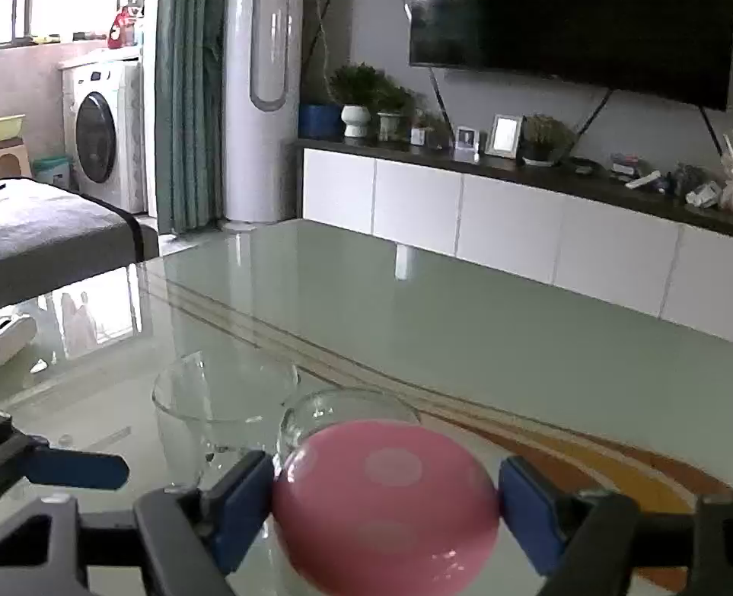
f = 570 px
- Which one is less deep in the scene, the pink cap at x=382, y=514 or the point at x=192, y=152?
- That would be the pink cap at x=382, y=514.
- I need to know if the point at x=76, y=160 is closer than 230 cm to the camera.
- no
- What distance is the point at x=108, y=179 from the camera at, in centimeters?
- Somewhere near 264.3 cm.
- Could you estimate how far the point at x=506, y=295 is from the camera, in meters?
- Maybe 0.606 m.
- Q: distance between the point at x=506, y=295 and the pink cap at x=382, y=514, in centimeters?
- The distance is about 52.2 cm.
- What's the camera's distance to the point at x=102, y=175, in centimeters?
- The camera is 268.2 cm from the point at x=102, y=175.
